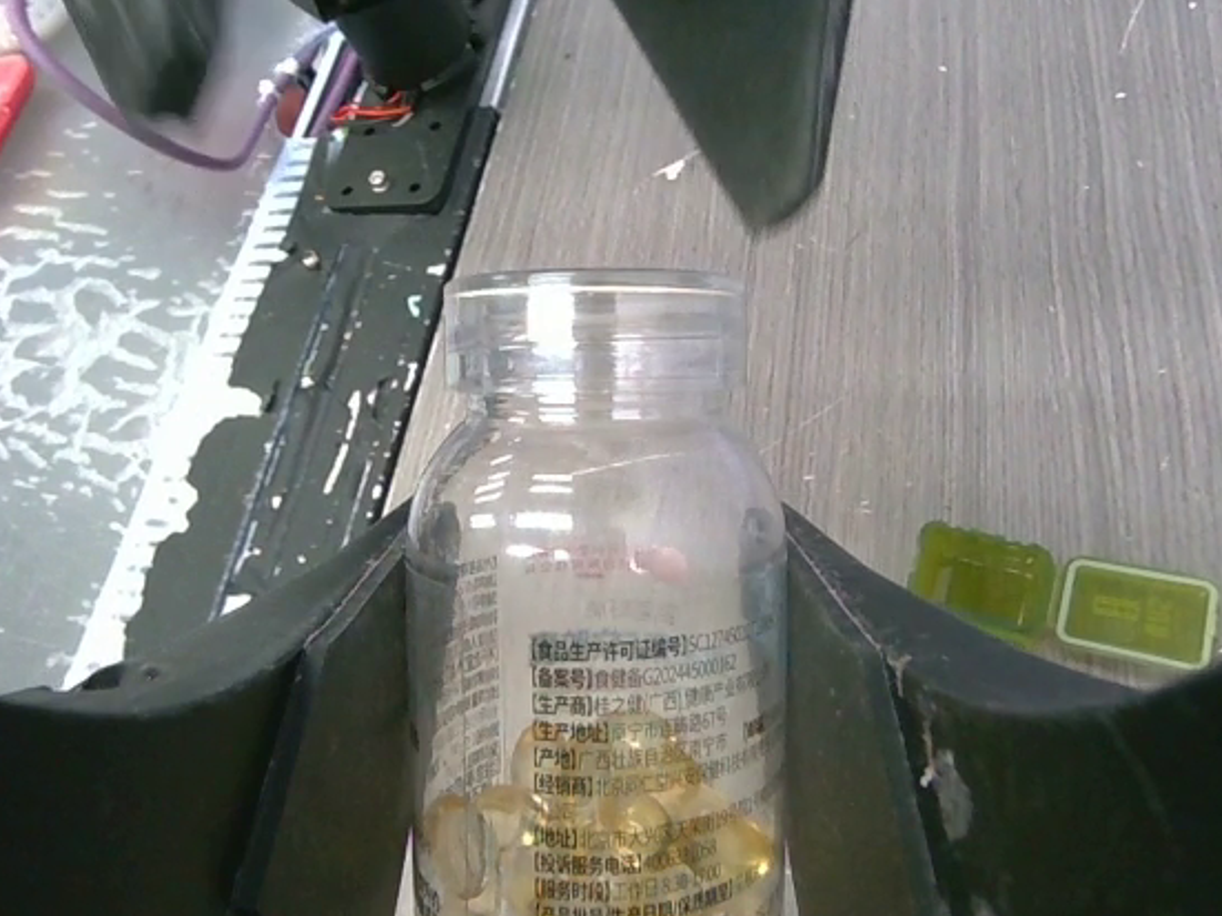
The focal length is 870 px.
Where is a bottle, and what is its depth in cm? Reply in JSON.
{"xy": [595, 531], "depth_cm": 9.5}
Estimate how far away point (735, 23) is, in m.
0.145
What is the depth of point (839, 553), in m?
0.114
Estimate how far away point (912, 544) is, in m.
0.301
